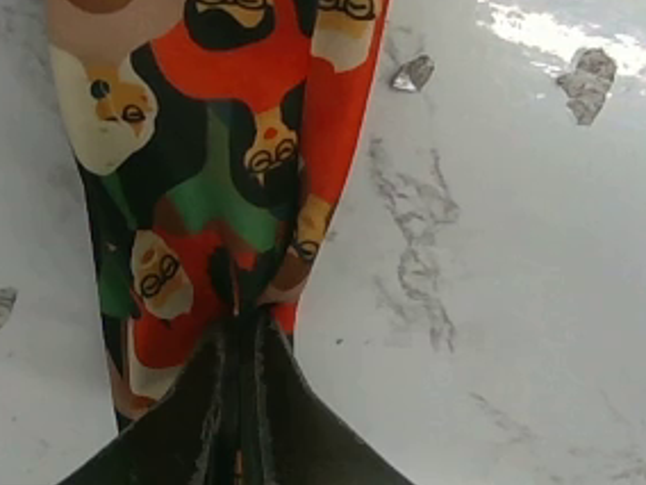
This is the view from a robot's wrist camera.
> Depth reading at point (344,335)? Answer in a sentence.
Along the camera's viewing axis, point (344,335) is 0.154 meters out.
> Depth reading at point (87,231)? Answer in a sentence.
Along the camera's viewing axis, point (87,231) is 0.146 meters out.
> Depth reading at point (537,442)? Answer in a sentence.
Along the camera's viewing axis, point (537,442) is 0.164 meters out.
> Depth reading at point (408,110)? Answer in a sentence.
Along the camera's viewing axis, point (408,110) is 0.133 meters out.
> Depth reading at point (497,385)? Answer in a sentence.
Along the camera's viewing axis, point (497,385) is 0.158 meters out.
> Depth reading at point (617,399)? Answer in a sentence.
Along the camera's viewing axis, point (617,399) is 0.158 meters out.
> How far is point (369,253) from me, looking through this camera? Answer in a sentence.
In camera coordinates, point (369,253) has a depth of 0.145 meters.
